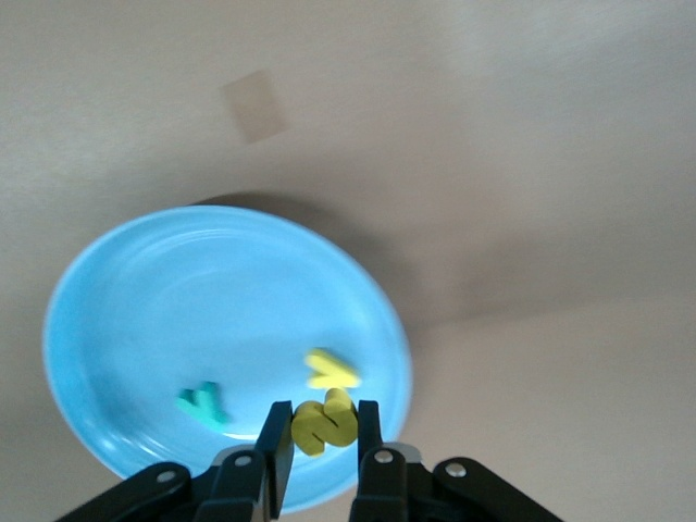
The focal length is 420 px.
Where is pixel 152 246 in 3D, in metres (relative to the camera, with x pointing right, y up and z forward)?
(-0.103, 0.010, 0.218)

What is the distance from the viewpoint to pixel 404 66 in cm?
19.8

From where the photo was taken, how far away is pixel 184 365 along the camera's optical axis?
0.25 metres

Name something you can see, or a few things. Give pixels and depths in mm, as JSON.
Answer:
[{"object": "blue plate", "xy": [164, 315], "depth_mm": 238}]

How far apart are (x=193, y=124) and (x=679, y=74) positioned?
234 millimetres

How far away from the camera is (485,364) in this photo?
0.25 meters

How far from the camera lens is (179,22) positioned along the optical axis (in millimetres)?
194

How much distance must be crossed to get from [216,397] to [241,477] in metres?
0.16

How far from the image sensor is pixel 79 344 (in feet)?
0.76

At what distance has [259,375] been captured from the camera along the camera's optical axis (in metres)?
0.25

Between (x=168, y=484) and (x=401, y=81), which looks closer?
(x=168, y=484)

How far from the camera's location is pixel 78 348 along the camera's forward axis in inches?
9.12

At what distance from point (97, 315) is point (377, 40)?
20.4 centimetres

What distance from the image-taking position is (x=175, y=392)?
0.26 meters

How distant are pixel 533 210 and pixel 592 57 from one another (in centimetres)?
7.5

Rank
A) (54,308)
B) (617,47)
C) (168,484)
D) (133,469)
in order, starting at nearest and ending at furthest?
(168,484) < (617,47) < (54,308) < (133,469)

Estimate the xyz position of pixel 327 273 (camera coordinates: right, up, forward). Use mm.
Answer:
(-12, -4, 222)

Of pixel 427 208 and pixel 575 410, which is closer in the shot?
pixel 427 208
